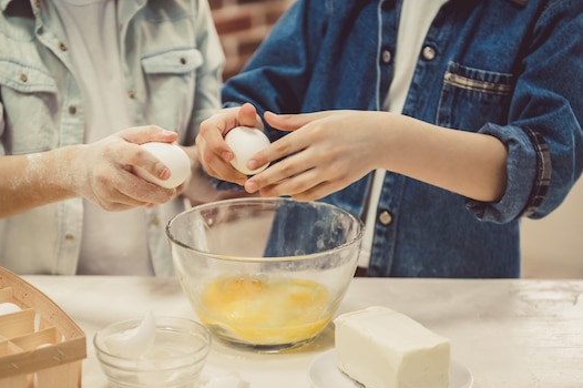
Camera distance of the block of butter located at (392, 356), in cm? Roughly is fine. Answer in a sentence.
In camera coordinates, the block of butter located at (392, 356) has a depth of 118 cm.
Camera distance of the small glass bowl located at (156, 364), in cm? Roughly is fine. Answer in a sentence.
In camera coordinates, the small glass bowl located at (156, 364) has a depth of 125 cm.
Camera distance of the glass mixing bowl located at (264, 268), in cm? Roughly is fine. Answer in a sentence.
In camera coordinates, the glass mixing bowl located at (264, 268) has a depth of 130 cm.
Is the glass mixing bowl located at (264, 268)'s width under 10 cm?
no
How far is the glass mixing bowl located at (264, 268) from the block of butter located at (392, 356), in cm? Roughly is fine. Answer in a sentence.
Measured point to point, the glass mixing bowl located at (264, 268) and the block of butter located at (392, 356) are 19 cm apart.
